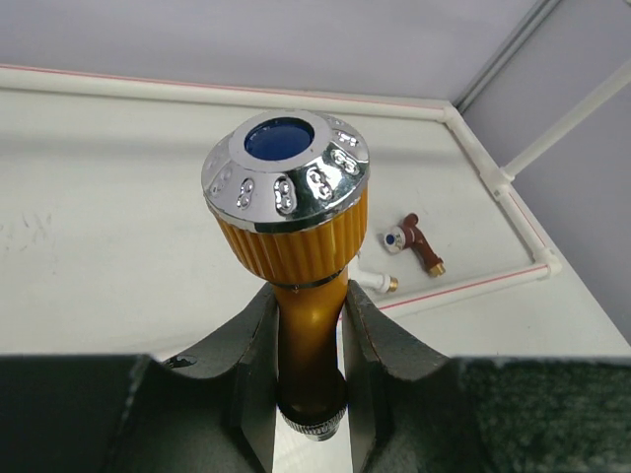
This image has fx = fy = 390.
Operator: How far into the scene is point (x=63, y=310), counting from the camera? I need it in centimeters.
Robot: 35.6 centimeters
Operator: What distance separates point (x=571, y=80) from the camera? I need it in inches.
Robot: 29.2 inches
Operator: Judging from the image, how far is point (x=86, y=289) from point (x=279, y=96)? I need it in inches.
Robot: 16.4 inches
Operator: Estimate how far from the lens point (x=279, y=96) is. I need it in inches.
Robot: 24.8 inches
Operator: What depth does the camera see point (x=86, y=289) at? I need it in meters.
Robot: 0.374 meters
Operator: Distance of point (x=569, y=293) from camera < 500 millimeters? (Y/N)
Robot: N
